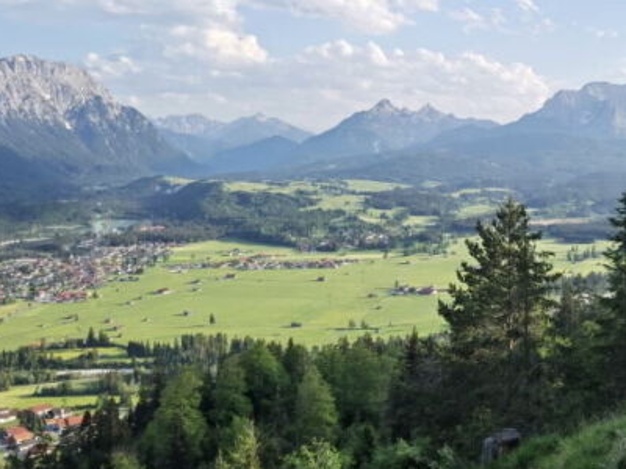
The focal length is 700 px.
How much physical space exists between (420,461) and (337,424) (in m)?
24.7

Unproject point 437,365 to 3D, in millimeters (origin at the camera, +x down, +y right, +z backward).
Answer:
(7776, 7747, -42001)

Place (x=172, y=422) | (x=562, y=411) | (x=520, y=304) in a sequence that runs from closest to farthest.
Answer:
1. (x=562, y=411)
2. (x=520, y=304)
3. (x=172, y=422)

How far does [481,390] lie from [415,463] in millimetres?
5789

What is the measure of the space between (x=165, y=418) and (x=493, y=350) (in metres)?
39.1

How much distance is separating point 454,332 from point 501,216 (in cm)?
683

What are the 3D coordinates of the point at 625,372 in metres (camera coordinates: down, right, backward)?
(6.59, 14.65, -30.84)

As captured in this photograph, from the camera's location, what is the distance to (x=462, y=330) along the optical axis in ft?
122

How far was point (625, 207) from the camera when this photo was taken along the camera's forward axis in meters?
33.9

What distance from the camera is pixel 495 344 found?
120 feet

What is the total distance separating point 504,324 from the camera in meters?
36.7

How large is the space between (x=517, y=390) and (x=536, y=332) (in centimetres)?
317

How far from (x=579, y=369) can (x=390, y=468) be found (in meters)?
13.3

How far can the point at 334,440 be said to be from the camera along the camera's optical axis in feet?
198

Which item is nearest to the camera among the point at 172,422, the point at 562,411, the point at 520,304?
the point at 562,411

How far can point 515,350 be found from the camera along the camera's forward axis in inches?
1429

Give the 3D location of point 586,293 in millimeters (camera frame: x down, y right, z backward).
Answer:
(5273, 23965, -57939)

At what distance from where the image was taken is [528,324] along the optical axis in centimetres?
3627

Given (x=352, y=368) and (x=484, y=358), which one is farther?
(x=352, y=368)

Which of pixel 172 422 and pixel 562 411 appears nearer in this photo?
pixel 562 411

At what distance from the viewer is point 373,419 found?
63.6 meters

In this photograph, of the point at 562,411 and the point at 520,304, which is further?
the point at 520,304

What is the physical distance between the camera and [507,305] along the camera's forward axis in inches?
1430
